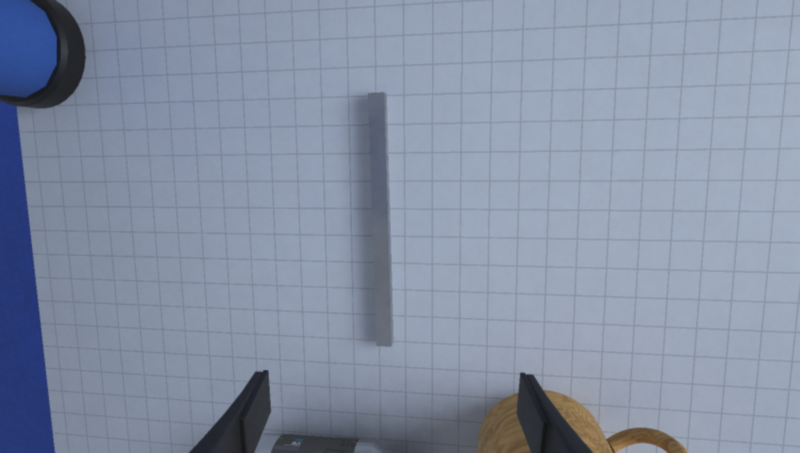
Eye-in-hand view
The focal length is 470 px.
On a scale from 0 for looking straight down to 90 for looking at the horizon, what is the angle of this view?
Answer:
12 deg
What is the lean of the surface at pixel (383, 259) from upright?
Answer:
90 deg
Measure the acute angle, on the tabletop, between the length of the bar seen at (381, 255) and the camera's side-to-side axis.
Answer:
88 deg
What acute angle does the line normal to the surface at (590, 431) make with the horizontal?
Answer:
1 deg
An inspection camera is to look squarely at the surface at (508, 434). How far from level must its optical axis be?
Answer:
0 deg
